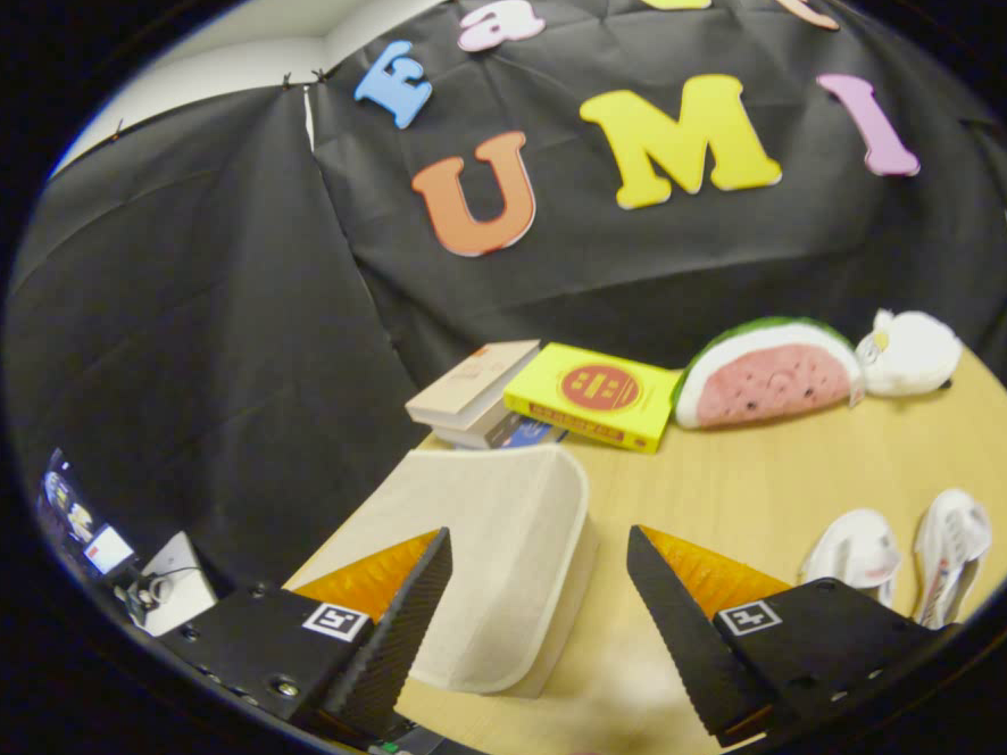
Query: How long is the yellow book at pixel (585,391) in reality?
Result: 0.26m
